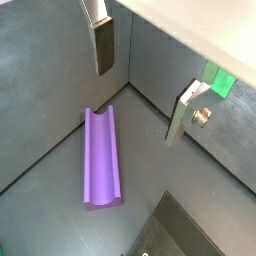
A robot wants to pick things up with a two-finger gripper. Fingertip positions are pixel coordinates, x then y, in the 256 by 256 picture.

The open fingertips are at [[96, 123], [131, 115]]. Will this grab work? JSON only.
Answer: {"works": false, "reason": "off_balance"}

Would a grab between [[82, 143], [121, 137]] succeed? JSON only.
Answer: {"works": true}

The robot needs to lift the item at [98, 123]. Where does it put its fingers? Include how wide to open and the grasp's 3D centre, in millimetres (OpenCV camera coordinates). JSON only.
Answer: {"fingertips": [[82, 158], [122, 152]], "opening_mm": 79, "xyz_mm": [-45, 39, 310]}

